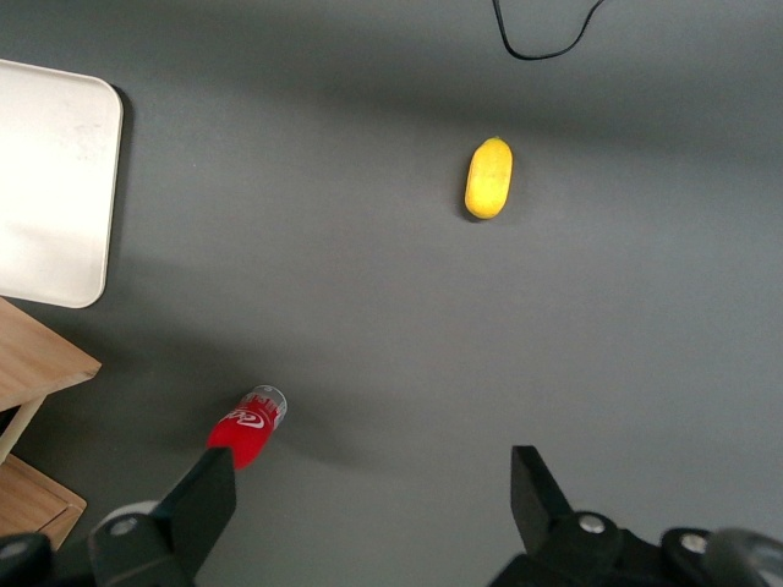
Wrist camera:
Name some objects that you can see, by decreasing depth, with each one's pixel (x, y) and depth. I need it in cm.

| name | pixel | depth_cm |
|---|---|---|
| white tray | [60, 131] | 54.5 |
| yellow plastic object | [491, 166] | 50.9 |
| red soda bottle | [246, 429] | 47.2 |
| wooden box | [36, 362] | 36.5 |

